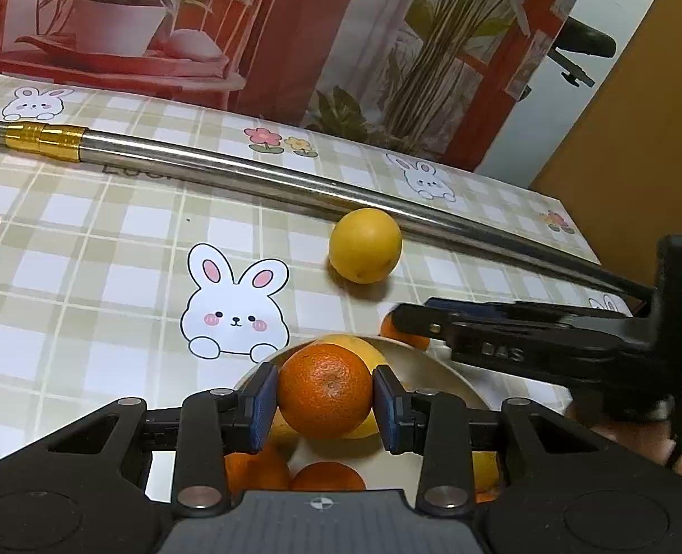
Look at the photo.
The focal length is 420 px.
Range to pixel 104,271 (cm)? 24.4 cm
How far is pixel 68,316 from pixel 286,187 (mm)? 203 mm
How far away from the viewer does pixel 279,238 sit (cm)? 33.0 cm
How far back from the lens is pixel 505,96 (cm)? 70.4 cm
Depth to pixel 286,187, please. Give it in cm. 34.5 cm
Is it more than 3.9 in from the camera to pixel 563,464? no
